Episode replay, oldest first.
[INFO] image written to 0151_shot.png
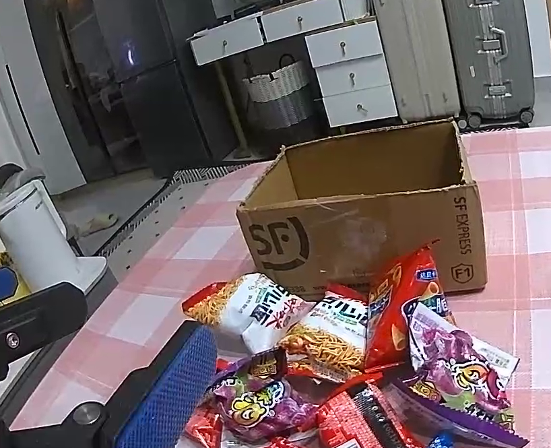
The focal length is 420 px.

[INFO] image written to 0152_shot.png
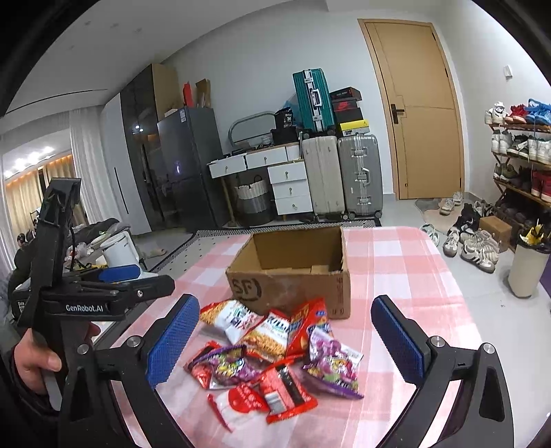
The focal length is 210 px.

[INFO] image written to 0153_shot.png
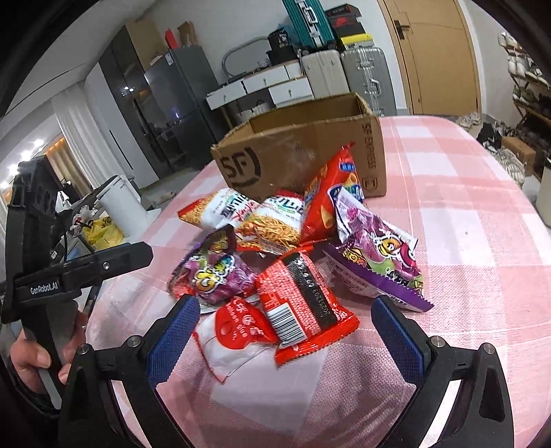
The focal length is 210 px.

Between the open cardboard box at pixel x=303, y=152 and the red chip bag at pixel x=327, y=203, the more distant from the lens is the open cardboard box.
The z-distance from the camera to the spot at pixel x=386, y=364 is 0.1 m.
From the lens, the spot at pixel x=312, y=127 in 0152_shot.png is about 1.8 m away.
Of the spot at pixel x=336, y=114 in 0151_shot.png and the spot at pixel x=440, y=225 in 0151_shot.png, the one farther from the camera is the spot at pixel x=336, y=114 in 0151_shot.png.
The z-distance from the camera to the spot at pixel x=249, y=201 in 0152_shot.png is 2.2 m.
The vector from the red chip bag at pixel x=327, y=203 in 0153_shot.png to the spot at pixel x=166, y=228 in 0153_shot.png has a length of 0.4 m.
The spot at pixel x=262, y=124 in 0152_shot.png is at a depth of 2.2 m.
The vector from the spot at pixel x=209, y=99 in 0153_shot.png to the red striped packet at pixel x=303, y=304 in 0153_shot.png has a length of 2.3 m.
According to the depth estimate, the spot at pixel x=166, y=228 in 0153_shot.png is 0.4 m from the camera.
